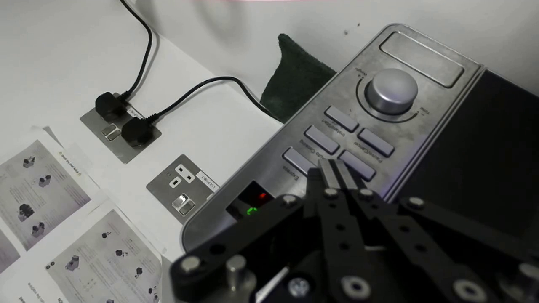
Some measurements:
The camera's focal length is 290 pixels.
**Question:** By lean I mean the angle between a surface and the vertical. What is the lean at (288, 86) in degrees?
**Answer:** 78

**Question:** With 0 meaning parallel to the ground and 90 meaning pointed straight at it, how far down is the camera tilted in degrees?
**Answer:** 22

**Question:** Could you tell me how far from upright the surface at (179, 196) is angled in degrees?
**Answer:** 4

